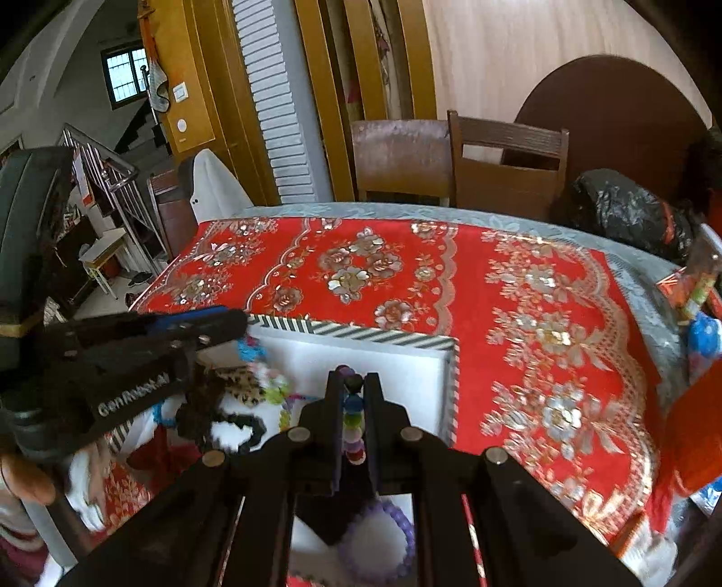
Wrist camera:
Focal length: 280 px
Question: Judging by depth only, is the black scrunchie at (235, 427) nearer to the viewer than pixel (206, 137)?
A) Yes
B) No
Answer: A)

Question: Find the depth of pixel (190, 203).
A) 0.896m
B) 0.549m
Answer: A)

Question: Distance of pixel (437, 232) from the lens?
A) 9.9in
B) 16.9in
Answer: B)

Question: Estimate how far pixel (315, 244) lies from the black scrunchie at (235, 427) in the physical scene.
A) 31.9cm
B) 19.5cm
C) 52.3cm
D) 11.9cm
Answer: A)

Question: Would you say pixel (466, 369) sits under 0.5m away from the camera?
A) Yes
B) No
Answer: A)

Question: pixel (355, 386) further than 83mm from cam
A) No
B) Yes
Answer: B)

